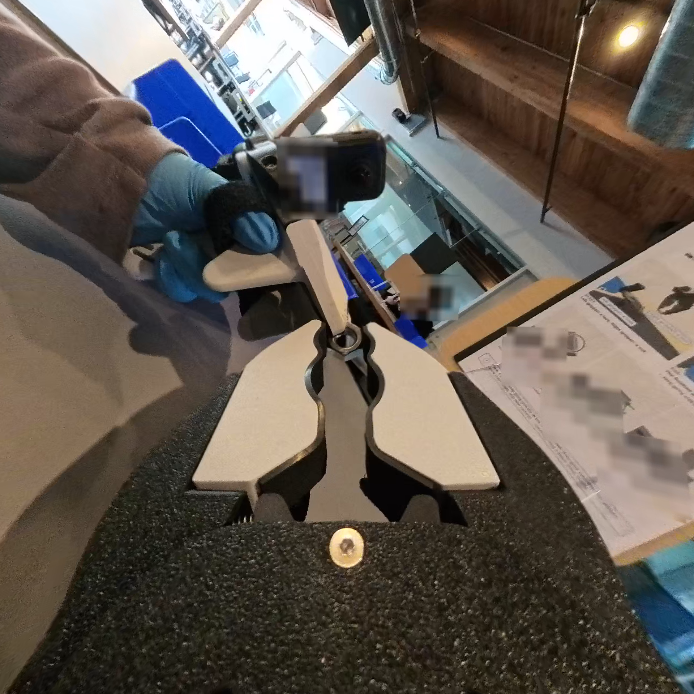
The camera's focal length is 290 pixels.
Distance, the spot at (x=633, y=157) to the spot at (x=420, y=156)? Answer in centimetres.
My estimate is 325.6 centimetres.
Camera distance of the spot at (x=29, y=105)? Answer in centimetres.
Maybe 14.7 centimetres.
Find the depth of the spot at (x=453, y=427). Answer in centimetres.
The depth is 7.5 centimetres.
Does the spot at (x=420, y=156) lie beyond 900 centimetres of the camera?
No
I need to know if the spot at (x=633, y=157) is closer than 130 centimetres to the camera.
No
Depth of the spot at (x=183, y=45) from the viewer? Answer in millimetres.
It's about 4151 millimetres away.
